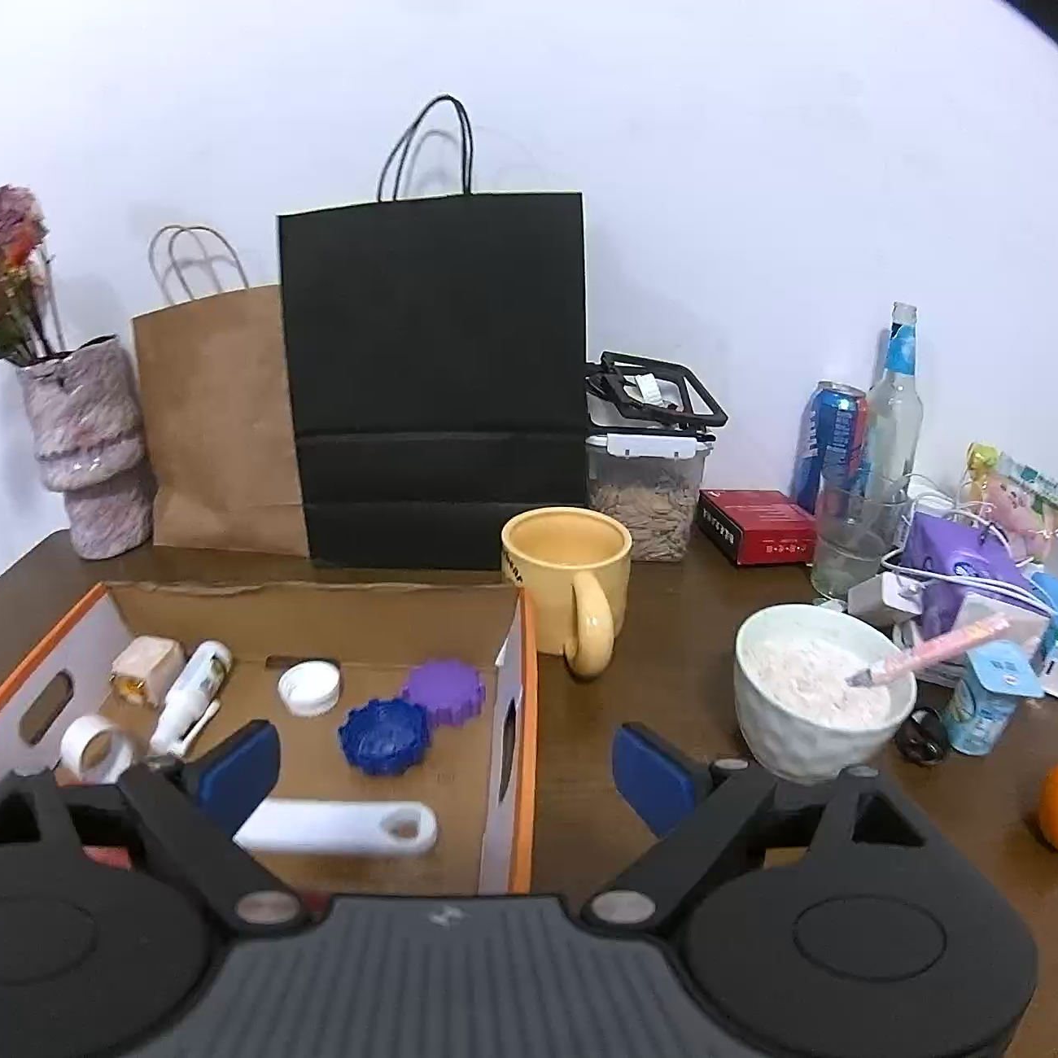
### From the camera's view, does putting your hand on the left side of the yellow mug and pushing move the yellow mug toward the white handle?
No

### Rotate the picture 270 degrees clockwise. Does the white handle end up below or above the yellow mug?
Below

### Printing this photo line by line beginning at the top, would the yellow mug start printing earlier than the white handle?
Yes

